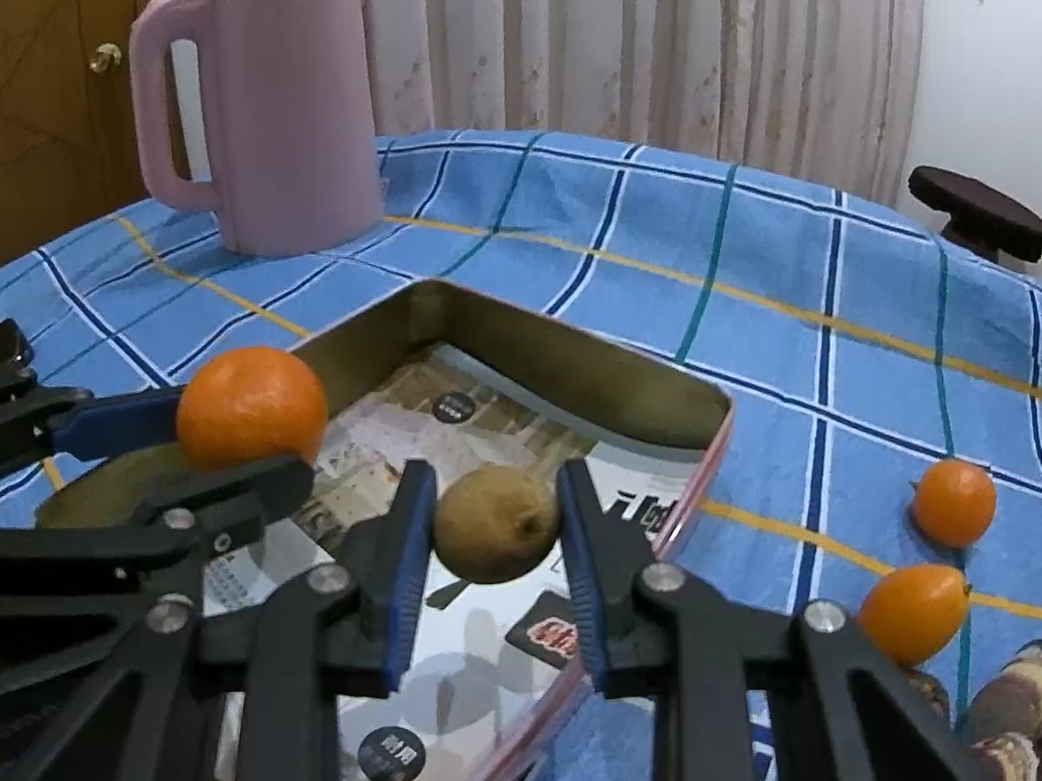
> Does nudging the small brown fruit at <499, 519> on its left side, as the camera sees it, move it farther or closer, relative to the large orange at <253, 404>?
Farther.
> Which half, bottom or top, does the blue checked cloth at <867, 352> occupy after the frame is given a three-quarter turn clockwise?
Top.
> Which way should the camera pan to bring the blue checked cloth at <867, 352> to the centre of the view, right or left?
Right.
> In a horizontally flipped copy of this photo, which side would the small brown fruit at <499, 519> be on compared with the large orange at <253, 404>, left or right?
Left.
